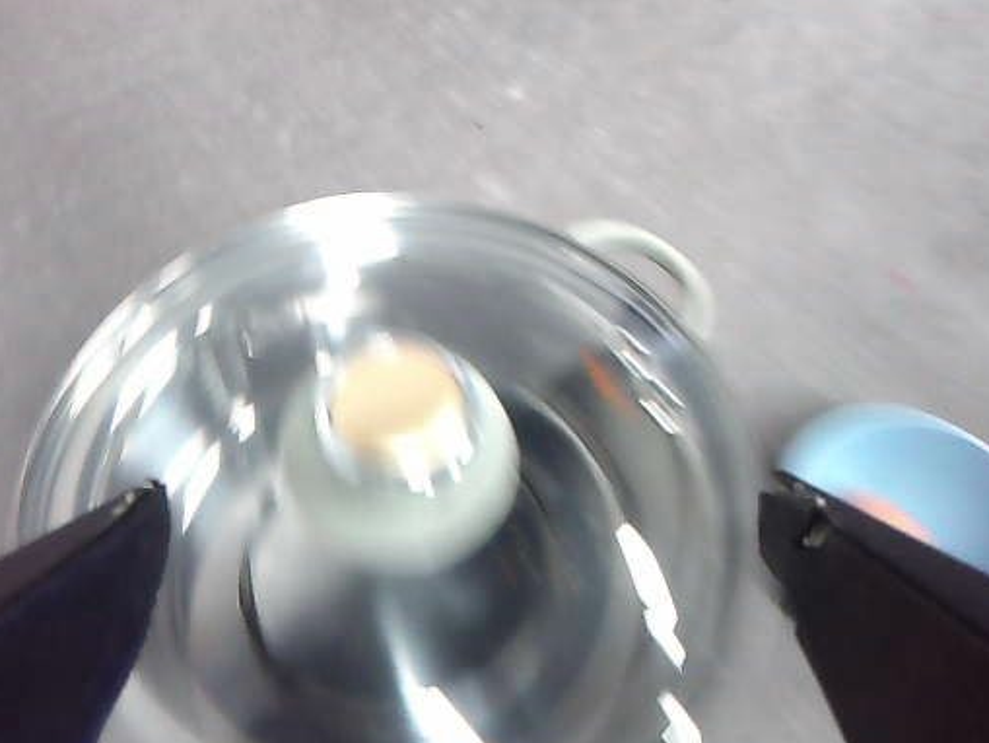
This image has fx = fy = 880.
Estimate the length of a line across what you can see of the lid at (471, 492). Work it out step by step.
Real span ≈ 24.1 cm
Opposite edges: (22, 492), (745, 492)
Apparent span = 745 − 22 = 723 px
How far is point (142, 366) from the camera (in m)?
0.316
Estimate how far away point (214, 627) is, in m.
0.354
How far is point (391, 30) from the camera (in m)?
0.606
